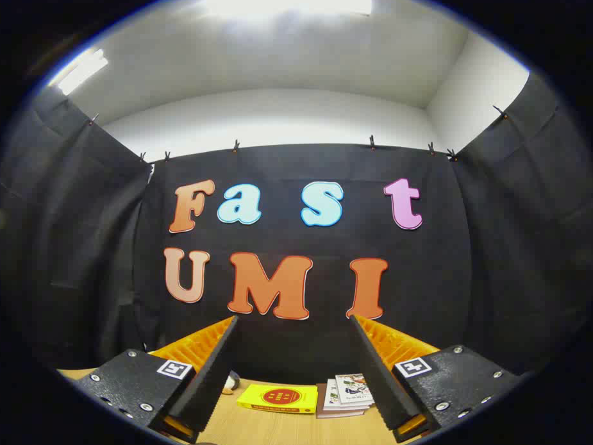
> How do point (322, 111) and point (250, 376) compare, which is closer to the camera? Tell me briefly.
Comparing point (322, 111) with point (250, 376), the nearer to the camera is point (250, 376).
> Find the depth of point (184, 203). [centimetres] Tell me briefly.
Relative to the camera, point (184, 203) sits at a depth of 108.7 cm.
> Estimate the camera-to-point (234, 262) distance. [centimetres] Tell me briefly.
Point (234, 262) appears at a camera distance of 89.2 cm.
